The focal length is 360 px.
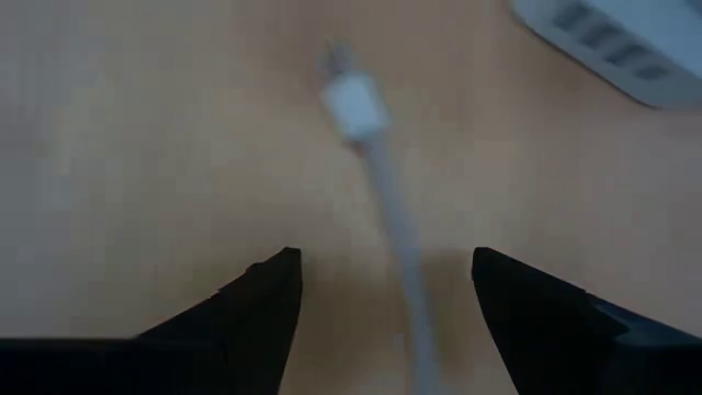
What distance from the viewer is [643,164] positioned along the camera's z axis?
0.134 m

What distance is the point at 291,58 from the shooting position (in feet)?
0.382

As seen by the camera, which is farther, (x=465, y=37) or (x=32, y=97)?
(x=465, y=37)

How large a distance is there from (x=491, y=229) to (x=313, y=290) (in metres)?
0.064

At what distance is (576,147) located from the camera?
130mm

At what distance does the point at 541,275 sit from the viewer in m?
0.082

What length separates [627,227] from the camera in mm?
130

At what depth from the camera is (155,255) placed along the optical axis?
10.4cm

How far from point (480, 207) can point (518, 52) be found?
2.39 inches

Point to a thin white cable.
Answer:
(377, 188)

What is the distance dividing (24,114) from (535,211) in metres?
0.164

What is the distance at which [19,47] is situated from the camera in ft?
0.342

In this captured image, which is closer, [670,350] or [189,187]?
[670,350]

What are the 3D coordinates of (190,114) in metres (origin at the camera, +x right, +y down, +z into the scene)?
(-0.051, -0.027, 0.110)

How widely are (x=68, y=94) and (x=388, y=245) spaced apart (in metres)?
0.107

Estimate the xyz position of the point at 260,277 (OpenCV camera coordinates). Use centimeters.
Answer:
(-2.2, 1.8, 8.2)

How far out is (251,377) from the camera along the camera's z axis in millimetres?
68
